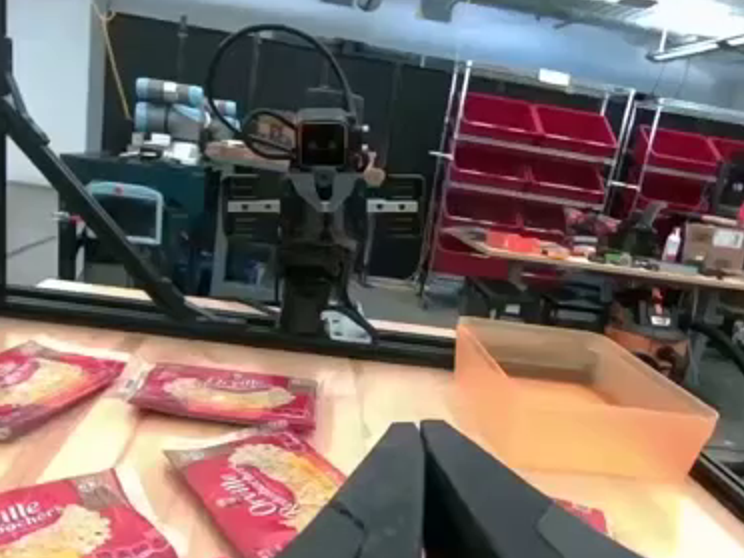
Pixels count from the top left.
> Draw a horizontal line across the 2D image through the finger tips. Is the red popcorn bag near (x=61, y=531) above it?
no
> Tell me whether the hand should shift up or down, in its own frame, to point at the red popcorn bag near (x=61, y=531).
down
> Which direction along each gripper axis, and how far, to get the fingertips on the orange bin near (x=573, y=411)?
right 16.8 cm; down 18.5 cm; forward 37.0 cm
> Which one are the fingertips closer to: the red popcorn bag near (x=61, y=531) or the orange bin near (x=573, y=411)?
the red popcorn bag
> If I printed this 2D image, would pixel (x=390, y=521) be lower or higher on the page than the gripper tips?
lower
